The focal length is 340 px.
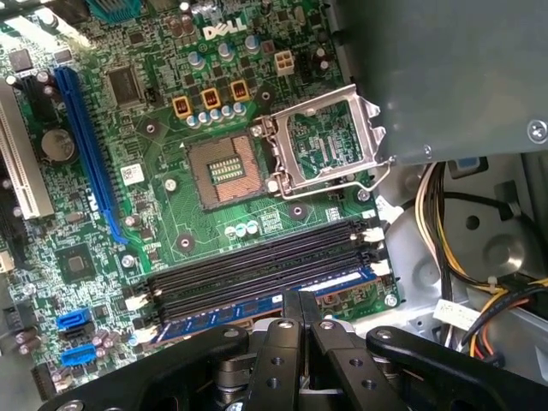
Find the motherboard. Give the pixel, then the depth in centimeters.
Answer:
[172,206], 21.5 centimeters

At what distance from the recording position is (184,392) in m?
0.09

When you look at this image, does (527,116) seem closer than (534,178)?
Yes

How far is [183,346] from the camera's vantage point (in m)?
0.10

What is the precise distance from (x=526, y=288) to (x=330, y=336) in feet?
0.43

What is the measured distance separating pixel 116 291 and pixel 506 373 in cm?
21.0

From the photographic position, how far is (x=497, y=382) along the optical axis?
0.268 ft

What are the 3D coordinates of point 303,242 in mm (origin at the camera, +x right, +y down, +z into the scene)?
(18, 21, 213)

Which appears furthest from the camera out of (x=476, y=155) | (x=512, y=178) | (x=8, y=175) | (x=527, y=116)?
(x=512, y=178)

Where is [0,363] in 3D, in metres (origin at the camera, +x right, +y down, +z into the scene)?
(-0.165, 0.093, 0.202)

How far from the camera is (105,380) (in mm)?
84

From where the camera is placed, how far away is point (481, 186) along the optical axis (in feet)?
0.75

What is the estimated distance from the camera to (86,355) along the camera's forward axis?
0.22 m

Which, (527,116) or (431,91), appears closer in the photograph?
(527,116)

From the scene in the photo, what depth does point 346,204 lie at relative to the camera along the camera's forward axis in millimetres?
217

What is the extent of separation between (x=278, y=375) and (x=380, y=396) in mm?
24

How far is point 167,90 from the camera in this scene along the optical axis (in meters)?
0.21

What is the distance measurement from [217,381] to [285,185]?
12.8 centimetres

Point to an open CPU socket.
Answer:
(223,168)
